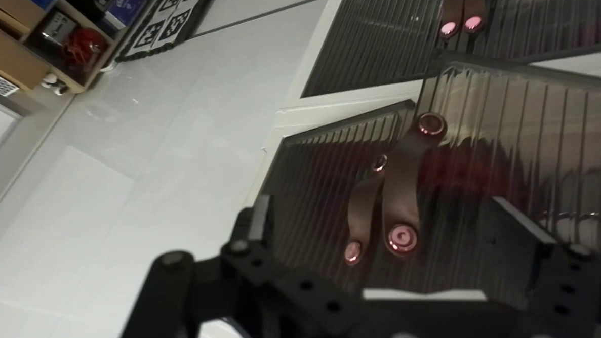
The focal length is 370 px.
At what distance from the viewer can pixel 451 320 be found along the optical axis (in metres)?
0.089

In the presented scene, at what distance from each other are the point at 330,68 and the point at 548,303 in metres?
0.414

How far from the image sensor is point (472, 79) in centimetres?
32.7

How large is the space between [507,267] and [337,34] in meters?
0.422

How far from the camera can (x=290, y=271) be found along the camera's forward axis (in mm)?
98

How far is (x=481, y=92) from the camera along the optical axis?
0.316m

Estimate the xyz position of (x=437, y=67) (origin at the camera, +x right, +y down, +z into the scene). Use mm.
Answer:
(132, -99, 357)

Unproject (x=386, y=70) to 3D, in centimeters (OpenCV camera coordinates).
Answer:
(9.4, -10.9, 40.6)

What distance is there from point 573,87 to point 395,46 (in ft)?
0.622

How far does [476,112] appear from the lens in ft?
1.023

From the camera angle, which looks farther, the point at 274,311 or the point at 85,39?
the point at 85,39

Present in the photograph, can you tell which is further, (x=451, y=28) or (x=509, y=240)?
(x=451, y=28)

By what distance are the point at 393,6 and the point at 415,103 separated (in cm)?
16.6

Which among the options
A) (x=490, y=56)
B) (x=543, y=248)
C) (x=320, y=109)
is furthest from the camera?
(x=320, y=109)

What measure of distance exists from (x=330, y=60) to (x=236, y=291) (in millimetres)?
409

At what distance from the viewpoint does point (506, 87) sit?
30.6 centimetres

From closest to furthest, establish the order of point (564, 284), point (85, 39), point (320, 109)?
point (564, 284) < point (320, 109) < point (85, 39)

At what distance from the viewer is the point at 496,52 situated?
1.101ft

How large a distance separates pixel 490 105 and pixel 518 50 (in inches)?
2.49

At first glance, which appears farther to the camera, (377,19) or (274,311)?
(377,19)

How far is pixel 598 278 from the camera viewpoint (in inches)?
4.17

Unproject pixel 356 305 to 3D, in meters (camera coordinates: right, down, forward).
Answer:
(0.013, 0.032, 0.086)

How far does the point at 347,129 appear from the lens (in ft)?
1.343
